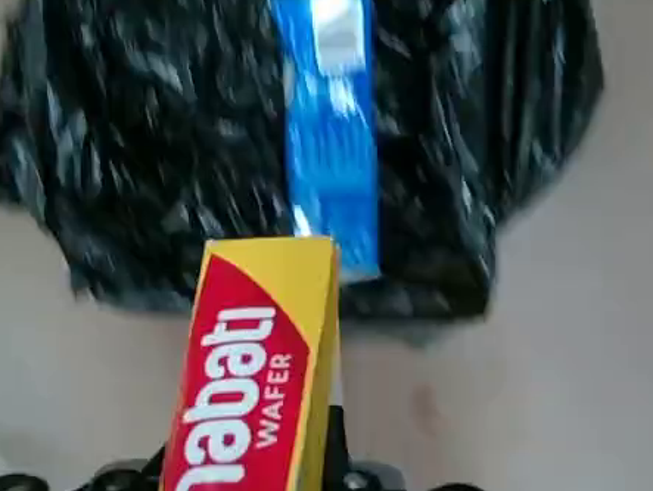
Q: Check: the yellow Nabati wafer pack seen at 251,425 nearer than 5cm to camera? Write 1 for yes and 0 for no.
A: 0
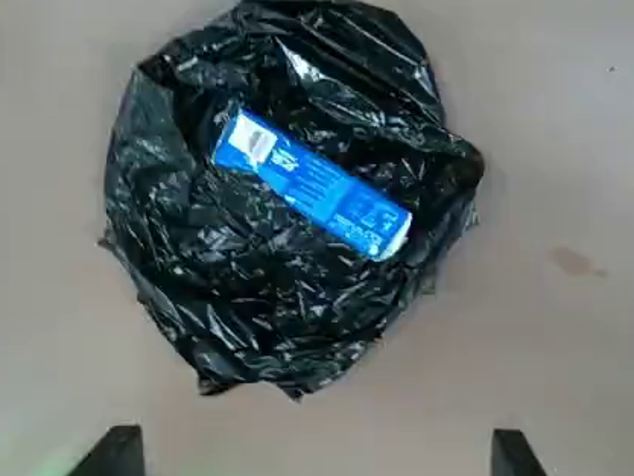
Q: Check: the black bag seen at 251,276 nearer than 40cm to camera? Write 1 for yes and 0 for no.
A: 0
